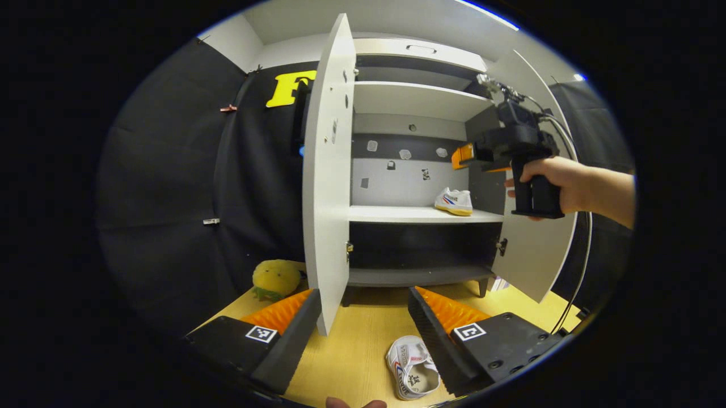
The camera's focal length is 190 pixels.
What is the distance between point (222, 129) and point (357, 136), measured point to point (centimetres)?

Roughly 76.8cm.

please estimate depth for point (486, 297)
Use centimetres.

About 45.0cm from the camera.

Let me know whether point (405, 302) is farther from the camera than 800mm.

no

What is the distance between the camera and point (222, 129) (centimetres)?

It's about 68.8cm away.

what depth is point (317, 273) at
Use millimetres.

That's 207mm.

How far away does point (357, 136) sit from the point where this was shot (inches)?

Somewhere near 27.1in.

